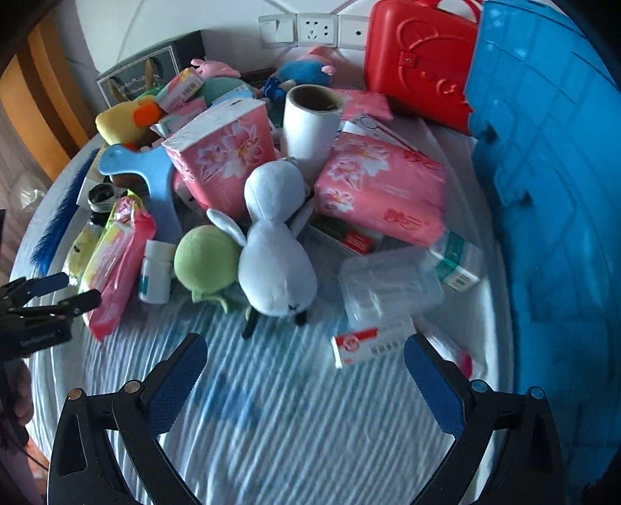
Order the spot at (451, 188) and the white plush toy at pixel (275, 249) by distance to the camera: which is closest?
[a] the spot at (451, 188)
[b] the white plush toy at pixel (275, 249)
[b]
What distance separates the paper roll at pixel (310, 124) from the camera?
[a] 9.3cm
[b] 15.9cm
[b]
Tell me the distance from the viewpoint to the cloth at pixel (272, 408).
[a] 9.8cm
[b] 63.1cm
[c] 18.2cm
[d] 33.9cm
[c]
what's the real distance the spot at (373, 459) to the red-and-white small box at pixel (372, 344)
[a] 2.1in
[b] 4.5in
[b]
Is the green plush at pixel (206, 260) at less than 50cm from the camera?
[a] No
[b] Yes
[b]
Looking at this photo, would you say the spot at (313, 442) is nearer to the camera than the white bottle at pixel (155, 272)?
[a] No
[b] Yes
[b]
